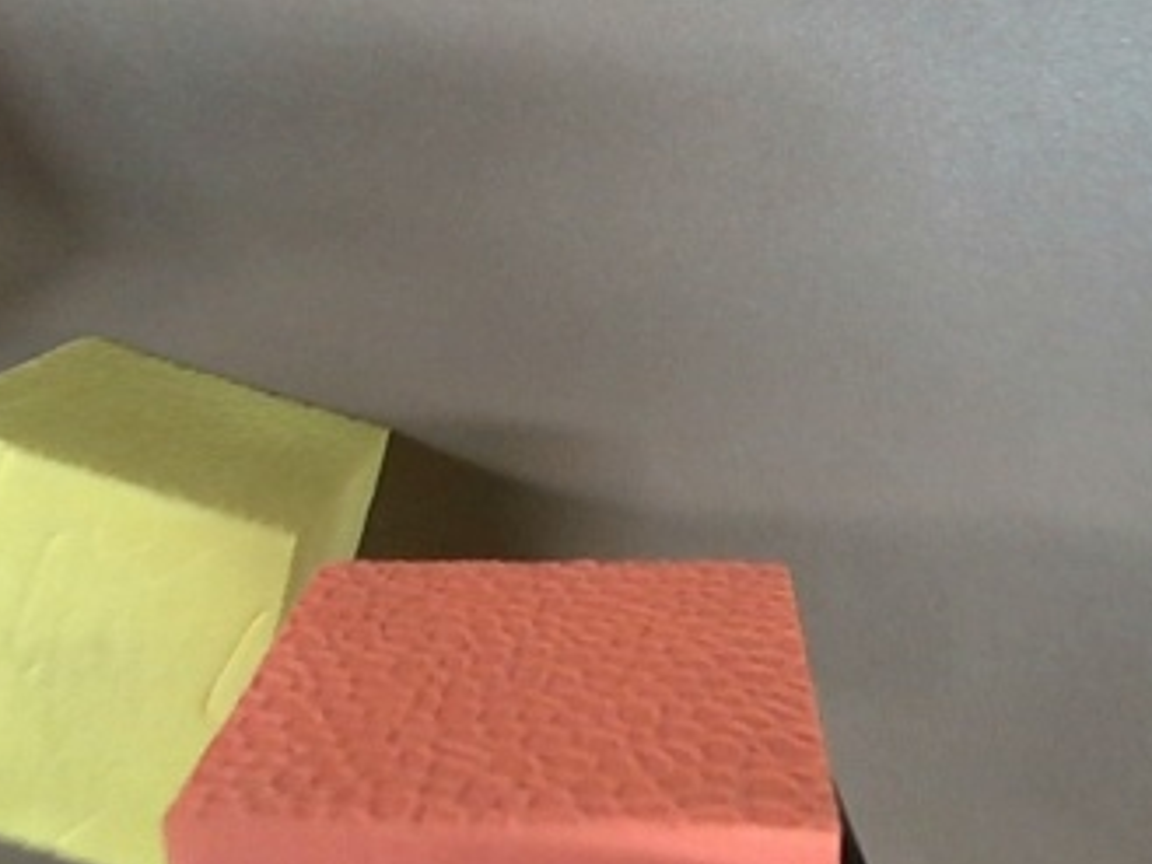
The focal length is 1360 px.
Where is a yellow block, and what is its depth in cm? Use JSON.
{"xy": [113, 519], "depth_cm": 19.5}
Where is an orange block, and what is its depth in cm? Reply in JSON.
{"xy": [502, 844], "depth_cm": 11.9}
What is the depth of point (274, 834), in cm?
12.0
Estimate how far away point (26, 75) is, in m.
0.239
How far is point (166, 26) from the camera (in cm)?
23.6
